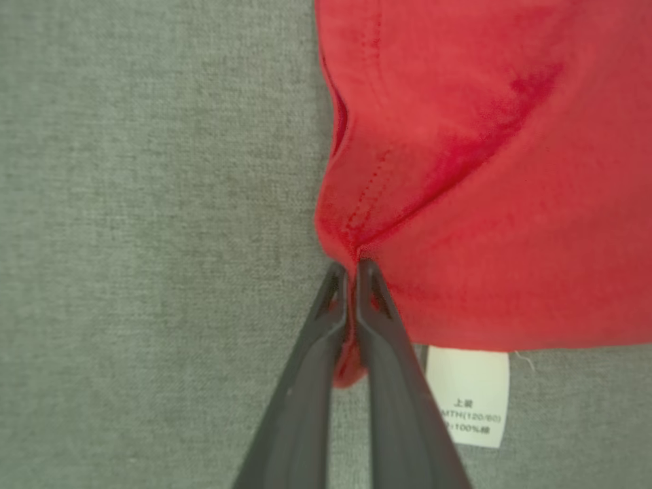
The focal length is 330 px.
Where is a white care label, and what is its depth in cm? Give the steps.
Position in the image: (468, 397)
Opposite edges: (461, 444), (469, 350)
Size in pixels = sqrt((469 - 461)**2 + (444 - 350)**2) = 94 px
Physical size ~ 3.0 cm
Depth = focal length * physical size / size in pixels = 330 * 3.0 / 94 = 10.5 cm
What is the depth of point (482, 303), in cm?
10.1
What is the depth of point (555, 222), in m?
0.10
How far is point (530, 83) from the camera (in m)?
0.10
